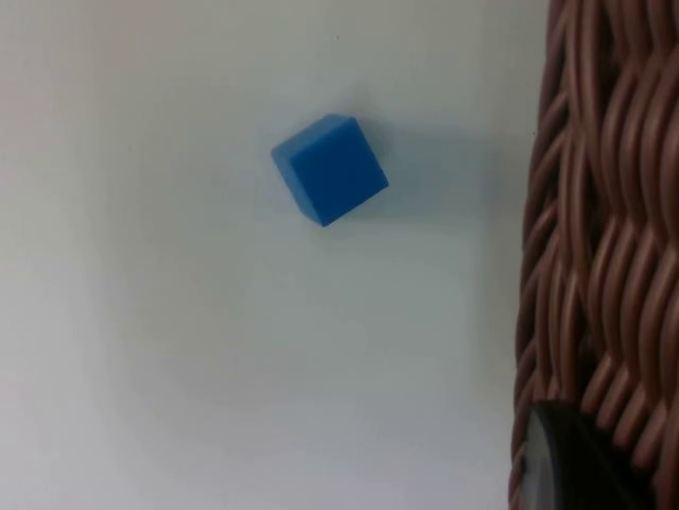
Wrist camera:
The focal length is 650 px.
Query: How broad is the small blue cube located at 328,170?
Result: Approximately 3.6 cm.
